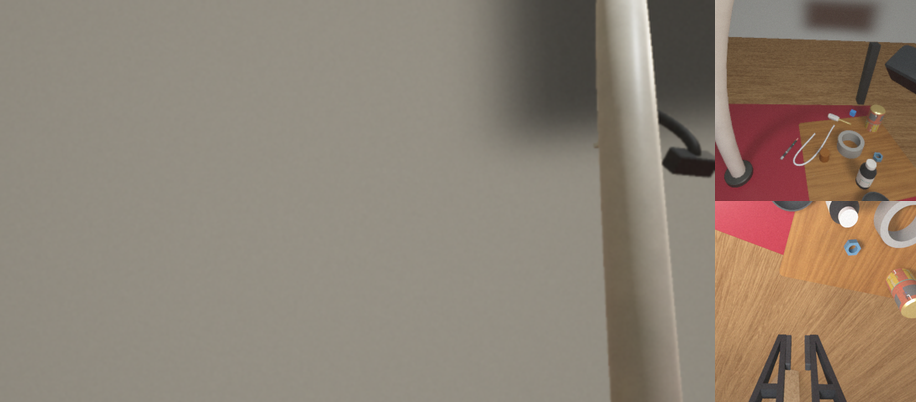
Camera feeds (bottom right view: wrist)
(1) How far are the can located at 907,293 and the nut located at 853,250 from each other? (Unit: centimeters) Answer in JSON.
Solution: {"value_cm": 15.7}
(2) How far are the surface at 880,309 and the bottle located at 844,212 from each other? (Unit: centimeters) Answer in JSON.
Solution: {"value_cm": 153.4}
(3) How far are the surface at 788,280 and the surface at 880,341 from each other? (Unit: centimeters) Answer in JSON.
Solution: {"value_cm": 107.4}
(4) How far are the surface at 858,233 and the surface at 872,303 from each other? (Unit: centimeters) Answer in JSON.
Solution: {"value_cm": 128.9}
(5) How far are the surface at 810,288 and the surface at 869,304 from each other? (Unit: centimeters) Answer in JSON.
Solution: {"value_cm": 48.1}
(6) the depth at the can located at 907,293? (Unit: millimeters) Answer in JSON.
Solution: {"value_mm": 534}
